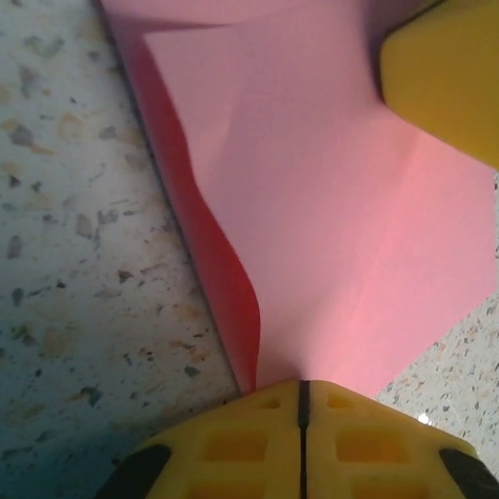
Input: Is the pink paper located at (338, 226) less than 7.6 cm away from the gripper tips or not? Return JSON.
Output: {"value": true}
